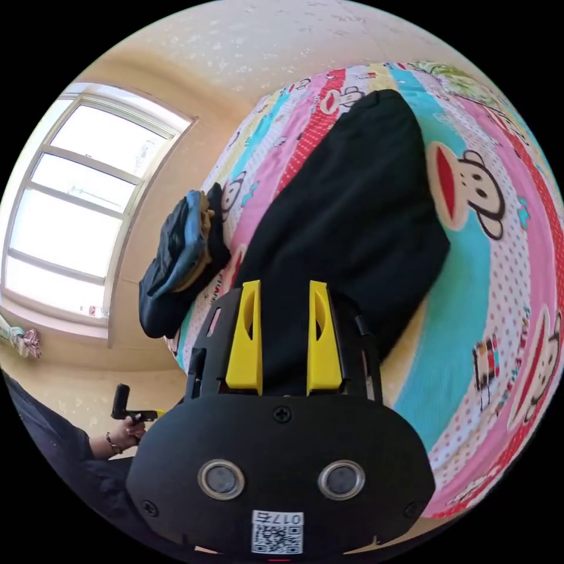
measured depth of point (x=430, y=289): 166 millimeters.
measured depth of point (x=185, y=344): 492 millimeters.
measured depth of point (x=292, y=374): 239 millimeters.
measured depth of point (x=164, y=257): 423 millimeters.
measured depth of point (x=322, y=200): 250 millimeters.
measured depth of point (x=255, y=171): 454 millimeters.
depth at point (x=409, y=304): 172 millimeters.
